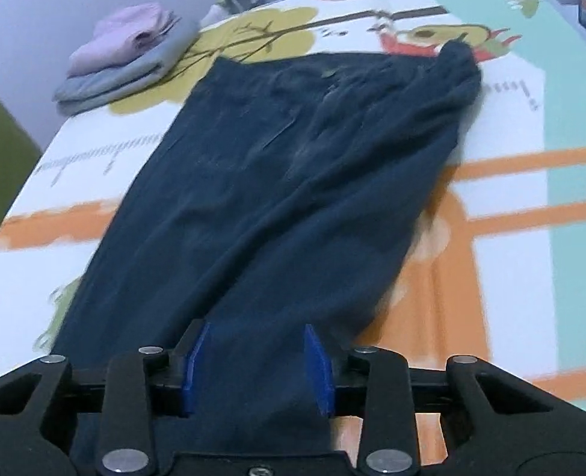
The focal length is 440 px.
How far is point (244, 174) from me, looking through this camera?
Estimated at 44.4cm.
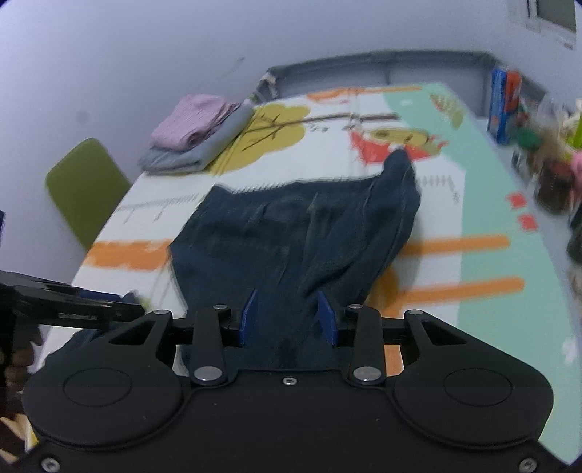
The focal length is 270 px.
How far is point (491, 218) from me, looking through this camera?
Estimated at 32.5cm.
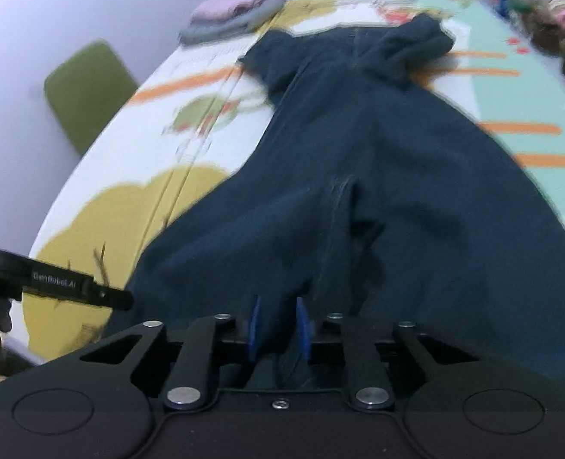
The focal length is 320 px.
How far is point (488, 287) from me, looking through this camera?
Estimated at 21.7cm.
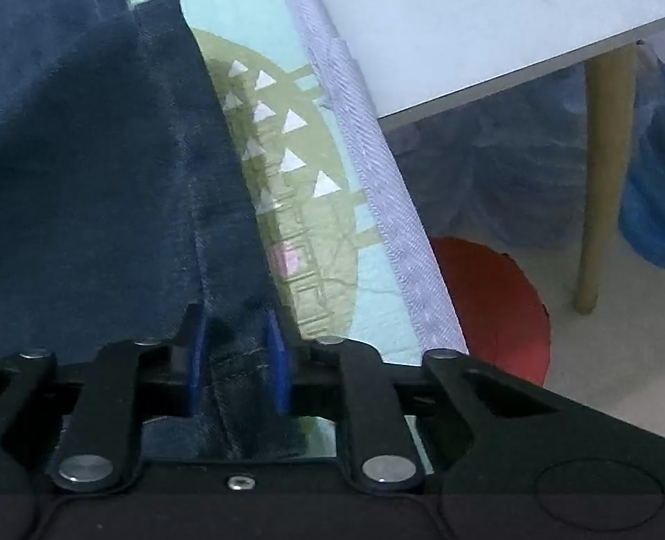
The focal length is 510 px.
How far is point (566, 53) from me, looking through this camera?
Estimated at 22.8cm.
